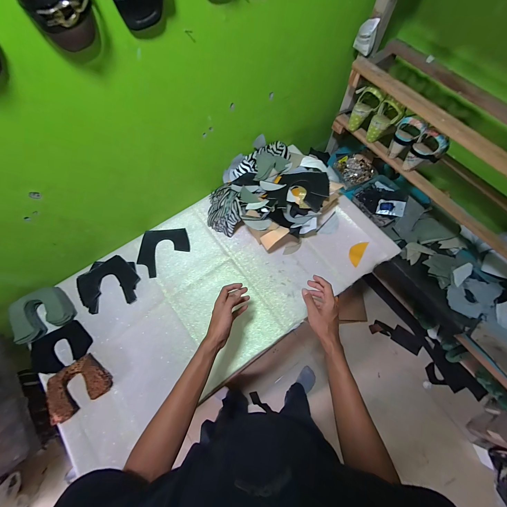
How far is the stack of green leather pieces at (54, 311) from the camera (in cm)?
74.6
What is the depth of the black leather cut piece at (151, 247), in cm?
86.9
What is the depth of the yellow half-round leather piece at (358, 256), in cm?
86.2
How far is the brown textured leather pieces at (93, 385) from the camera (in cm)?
68.8
